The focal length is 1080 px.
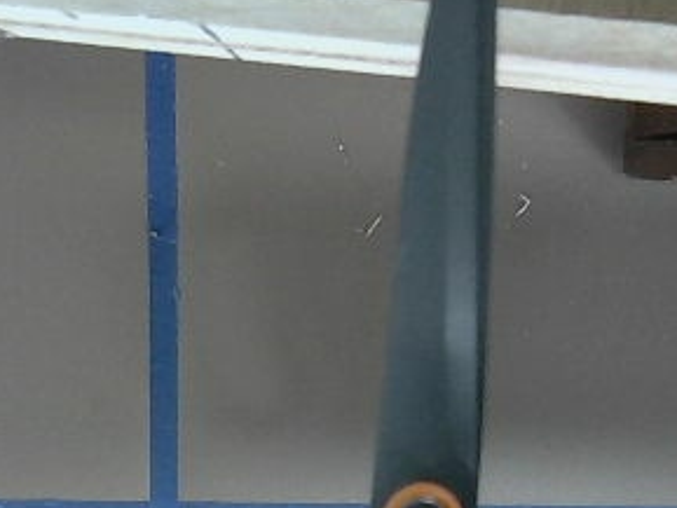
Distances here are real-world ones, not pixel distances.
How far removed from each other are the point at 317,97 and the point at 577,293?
4.46 inches

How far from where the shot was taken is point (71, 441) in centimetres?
37.0

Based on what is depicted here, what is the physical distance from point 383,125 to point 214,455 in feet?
0.420

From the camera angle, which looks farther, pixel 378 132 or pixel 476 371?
pixel 378 132

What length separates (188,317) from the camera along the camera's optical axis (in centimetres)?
37.2

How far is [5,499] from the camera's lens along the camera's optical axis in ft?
1.211

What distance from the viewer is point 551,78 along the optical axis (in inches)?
9.31

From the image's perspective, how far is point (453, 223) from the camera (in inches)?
5.35

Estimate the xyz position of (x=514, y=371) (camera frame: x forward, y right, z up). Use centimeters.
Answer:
(38.1, 6.2, -4.1)

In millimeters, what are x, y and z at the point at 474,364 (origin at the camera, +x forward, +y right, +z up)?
(136, 17, -14)

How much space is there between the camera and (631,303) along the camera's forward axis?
0.383m

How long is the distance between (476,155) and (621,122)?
258mm

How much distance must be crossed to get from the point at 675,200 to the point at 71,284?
0.692 ft

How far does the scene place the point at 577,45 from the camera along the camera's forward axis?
0.203 meters

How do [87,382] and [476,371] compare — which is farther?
[87,382]

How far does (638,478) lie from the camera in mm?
387

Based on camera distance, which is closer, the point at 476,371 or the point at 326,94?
the point at 476,371

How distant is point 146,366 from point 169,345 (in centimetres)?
1.1

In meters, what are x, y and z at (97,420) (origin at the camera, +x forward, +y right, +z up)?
(0.371, -0.083, -0.057)

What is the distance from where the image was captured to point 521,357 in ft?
1.251

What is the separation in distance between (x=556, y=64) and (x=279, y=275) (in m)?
0.179
